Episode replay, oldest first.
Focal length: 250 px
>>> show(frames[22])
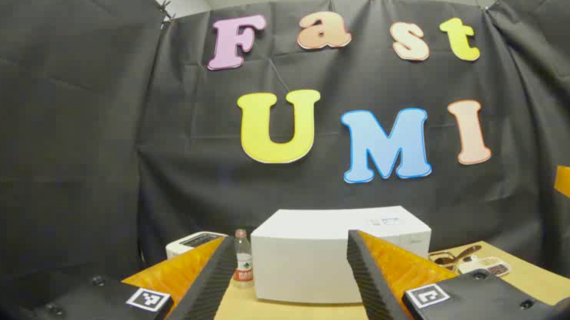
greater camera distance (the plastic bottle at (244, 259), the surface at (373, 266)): the plastic bottle at (244, 259)
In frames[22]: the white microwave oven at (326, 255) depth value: 535 mm
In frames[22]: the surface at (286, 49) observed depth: 1048 mm
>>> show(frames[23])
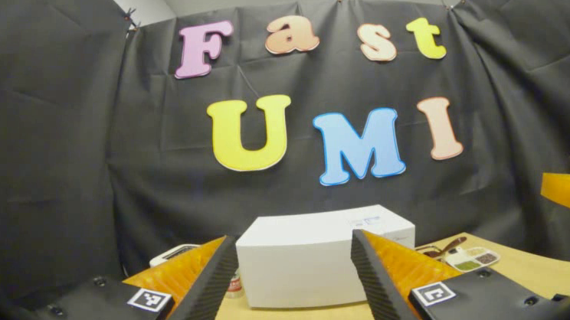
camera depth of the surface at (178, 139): 967 mm
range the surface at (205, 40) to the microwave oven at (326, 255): 1228 mm
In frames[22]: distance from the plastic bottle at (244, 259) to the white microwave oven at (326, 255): 291 mm
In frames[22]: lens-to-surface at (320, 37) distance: 1028 mm
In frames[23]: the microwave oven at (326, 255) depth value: 531 mm
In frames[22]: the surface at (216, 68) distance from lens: 1091 mm
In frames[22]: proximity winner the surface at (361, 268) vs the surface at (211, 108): the surface at (361, 268)
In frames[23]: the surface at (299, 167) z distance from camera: 951 mm
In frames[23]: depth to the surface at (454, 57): 997 mm
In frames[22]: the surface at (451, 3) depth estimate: 929 mm
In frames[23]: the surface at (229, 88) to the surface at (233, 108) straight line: 121 mm
